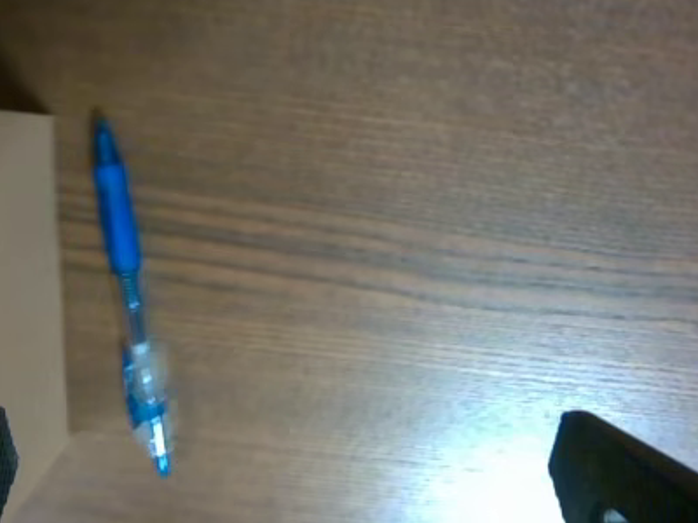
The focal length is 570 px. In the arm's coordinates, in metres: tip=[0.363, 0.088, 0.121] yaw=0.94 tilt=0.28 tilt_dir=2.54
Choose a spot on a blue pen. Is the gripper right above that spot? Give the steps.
Blue pen: pixel (143, 368)
Spot straight below the gripper: (288, 266)
Offset right in the picture ≈ -0.057 m
Offset up in the picture ≈ -0.042 m
Picture right, in the arm's axes = (cos(yaw), sin(yaw)) = (cos(0.94), sin(0.94)) = (0.590, 0.808)
Picture up, in the arm's axes = (-sin(yaw), cos(yaw)) = (-0.808, 0.590)
Move = offset right × picture right + offset up × picture up = -0.057 × (0.590, 0.808) + (-0.042) × (-0.808, 0.590) = (0.000, -0.071) m
New position = tip + move = (0.363, 0.088) + (0.000, -0.071) = (0.363, 0.017) m
Distance to move = √(0.000² + (-0.071)²) = 0.071 m
Lined up (within 0.02 m)? 0.071 ≥ 0.02, so no
